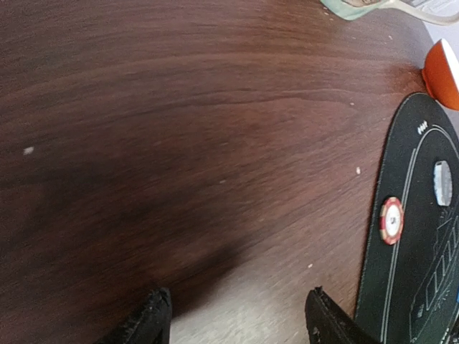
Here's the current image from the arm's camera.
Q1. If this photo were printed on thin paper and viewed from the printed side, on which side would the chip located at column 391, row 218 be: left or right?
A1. right

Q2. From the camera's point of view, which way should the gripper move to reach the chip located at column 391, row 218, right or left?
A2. right

